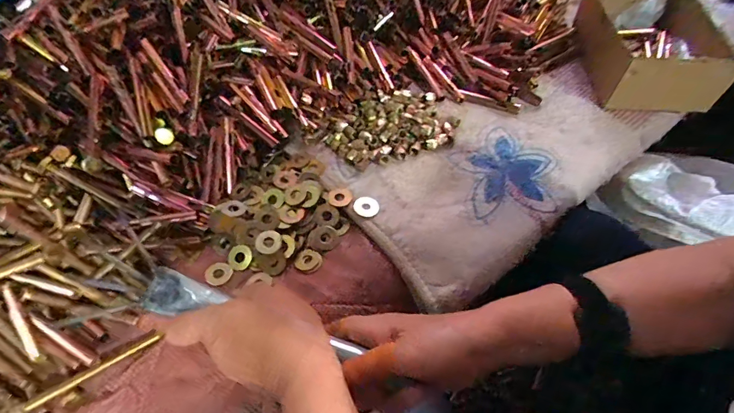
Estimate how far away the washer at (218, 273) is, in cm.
40.1
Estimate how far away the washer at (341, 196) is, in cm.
44.0
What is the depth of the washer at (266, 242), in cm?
41.1
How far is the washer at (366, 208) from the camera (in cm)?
43.2
